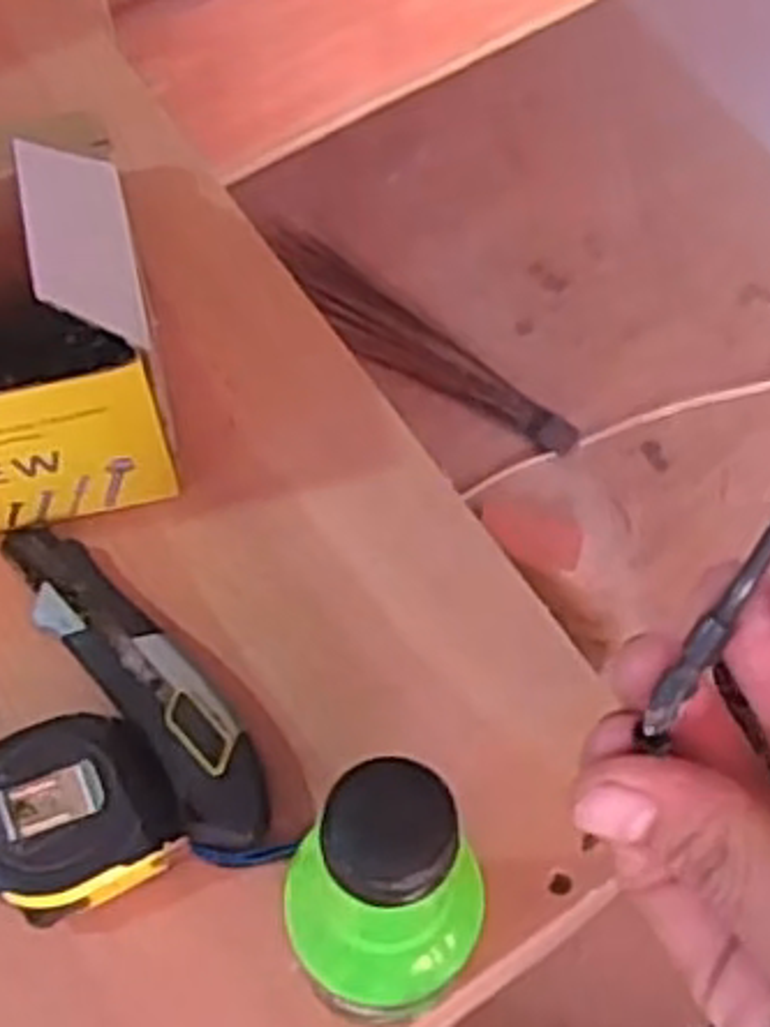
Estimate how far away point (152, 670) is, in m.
0.483
